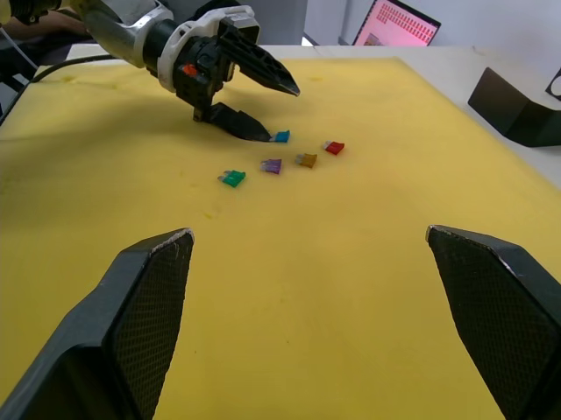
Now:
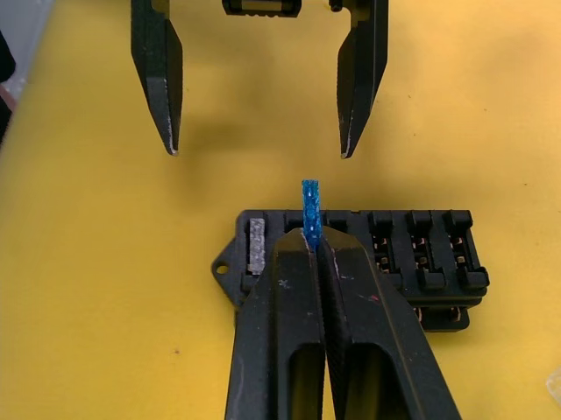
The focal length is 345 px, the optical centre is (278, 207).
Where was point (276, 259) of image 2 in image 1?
on the gripper
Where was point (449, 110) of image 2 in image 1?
[315, 303]
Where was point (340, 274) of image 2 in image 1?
on the gripper
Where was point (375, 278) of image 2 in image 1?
on the gripper
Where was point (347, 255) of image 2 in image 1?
on the gripper
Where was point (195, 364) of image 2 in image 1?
out of view
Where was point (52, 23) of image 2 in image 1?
out of view
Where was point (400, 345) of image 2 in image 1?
on the gripper
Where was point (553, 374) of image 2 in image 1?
out of view
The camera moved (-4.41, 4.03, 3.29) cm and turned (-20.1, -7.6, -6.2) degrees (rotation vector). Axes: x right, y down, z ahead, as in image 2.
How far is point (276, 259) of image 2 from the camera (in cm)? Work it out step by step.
Match in image 1: it moves with the camera, so can't triangulate
Depth by eye: about 7.5 cm
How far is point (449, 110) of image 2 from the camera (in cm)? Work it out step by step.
Match in image 1: (315, 303)
Lens distortion: small
With the camera's turn undone = (315, 303) rotated by (20.1, 7.6, 6.2) degrees = (356, 186)
Parallax in x = 356 - 449 = -93 px
Pixels from centre = 356 - 278 = 78 px
Depth = (focal length * move right - pixels from centre * move ahead) / parallax = (345 * (-4.41) - 78 * 3.29) / (-93) = (-1521.45 - 256.62) / (-93) = -1778.07 / (-93) = 19.1 cm
